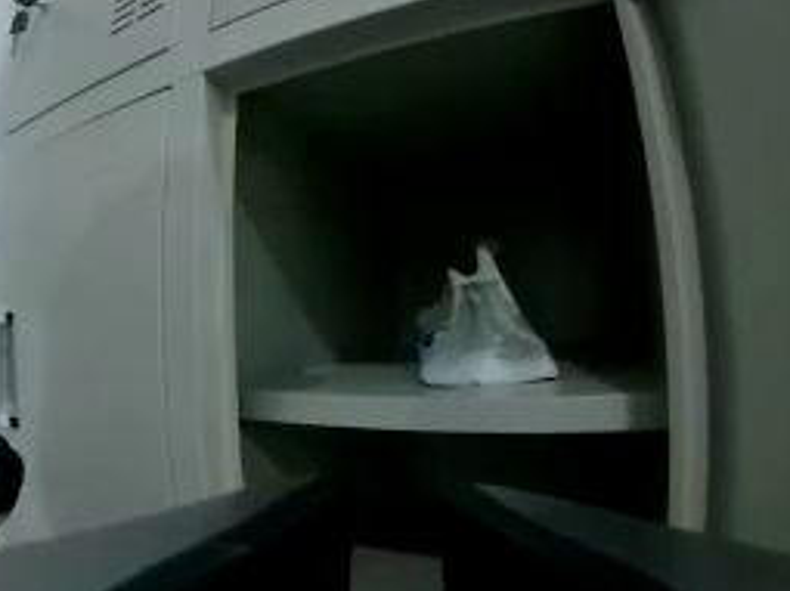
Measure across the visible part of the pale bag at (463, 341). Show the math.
Real span ≈ 8.0 cm
Opposite edges: (418, 367), (520, 309)
Span in pixels = √((520 - 418)² + (367 - 309)²) = 117 px
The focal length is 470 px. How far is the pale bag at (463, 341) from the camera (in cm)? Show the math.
Distance from the camera = focal length · real span / span in pixels = 470 · 8.0 / 117 = 32.1 cm
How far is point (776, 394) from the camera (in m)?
0.131
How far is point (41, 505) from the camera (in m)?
0.321
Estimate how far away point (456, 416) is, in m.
0.258
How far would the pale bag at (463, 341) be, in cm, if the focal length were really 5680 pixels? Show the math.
Distance from the camera = focal length · real span / span in pixels = 5680 · 8.0 / 117 = 388.4 cm
